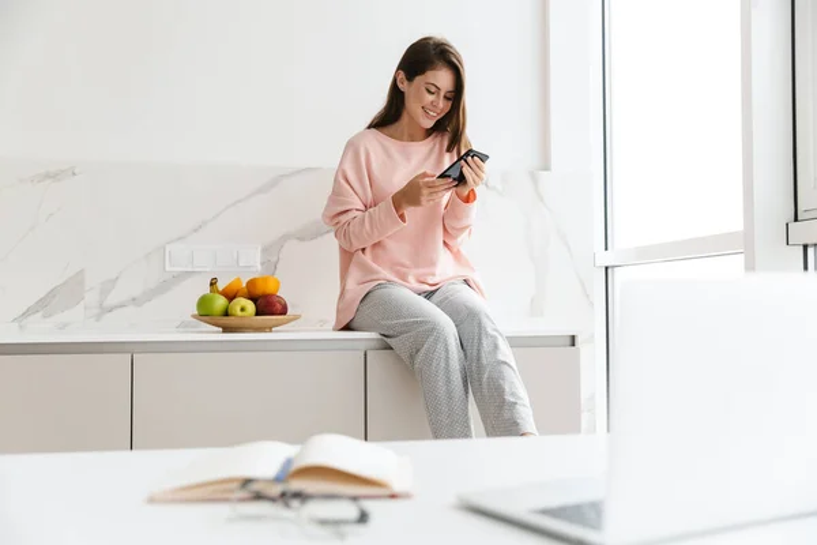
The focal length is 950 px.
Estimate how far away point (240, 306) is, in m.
2.56
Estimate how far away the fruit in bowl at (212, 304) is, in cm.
255.3
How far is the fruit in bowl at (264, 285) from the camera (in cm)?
263.7
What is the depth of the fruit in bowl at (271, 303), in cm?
259.2
